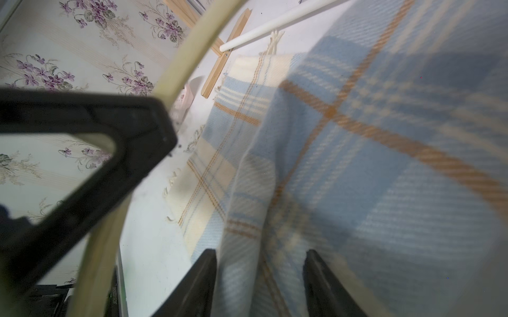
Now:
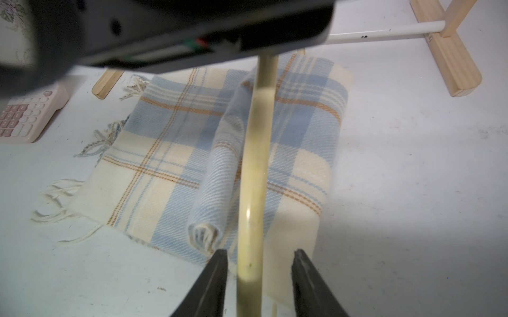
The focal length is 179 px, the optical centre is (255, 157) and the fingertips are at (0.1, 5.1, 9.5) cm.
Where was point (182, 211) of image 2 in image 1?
[210, 245]
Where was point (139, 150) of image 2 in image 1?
[205, 160]
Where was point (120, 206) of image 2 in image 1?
[185, 211]
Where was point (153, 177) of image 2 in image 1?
[205, 192]
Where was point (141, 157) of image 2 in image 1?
[204, 167]
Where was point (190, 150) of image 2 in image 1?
[233, 173]
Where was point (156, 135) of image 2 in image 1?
[217, 146]
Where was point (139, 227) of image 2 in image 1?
[189, 238]
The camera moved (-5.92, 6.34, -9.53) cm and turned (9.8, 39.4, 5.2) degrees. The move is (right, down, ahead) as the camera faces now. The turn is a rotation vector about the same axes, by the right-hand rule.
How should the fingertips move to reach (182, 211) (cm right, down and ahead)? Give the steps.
Match in image 1: (210, 245)
Lens distortion: small
Corrected for the turn = (210, 245) rotated by (-9.8, -39.4, -5.2) degrees = (5, 383)
Shift in x = 5 − 182 = -177 px
Pixels from centre = 5 − 255 = -250 px
Depth = (focal length × move right − pixels from centre × move ahead) / shift = (179 × (-5.92) − (-250) × (-9.53)) / (-177) = (-1059.68 − 2382.5) / (-177) = -3442.18 / (-177) = 19.4 cm
Right of the camera ≈ -8.0 cm
Down from the camera ≈ 5.5 cm
Offset = (right, down, depth) − fingertips = (-8.0, 5.5, 19.4) − (0.1, 5.1, 9.5) = (-8.1, 0.4, 9.9) cm
Between the fingers? no
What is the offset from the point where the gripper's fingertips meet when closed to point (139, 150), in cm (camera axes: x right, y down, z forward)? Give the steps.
Match in image 1: (205, 160)
Lens distortion: small
Corrected for the turn = (205, 160) rotated by (-9.8, -39.4, -5.2) degrees = (-3, 222)
Shift in x = -3 − 139 = -142 px
Pixels from centre = -3 − 255 = -258 px
Depth = (focal length × move right − pixels from centre × move ahead) / shift = (179 × (-5.92) − (-258) × (-9.53)) / (-142) = (-1059.68 − 2458.74) / (-142) = -3518.42 / (-142) = 24.8 cm
Right of the camera = (x − centre x) × depth / focal length = (139 − 255) × 24.8 / 179 = -16.1 cm
Down from the camera = (y − centre y) × depth / focal length = (150 − 157) × 24.8 / 179 = -1.0 cm
Offset = (right, down, depth) − fingertips = (-16.1, -1.0, 24.8) − (0.1, 5.1, 9.5) = (-16.2, -6.1, 15.3) cm
Between the fingers? no
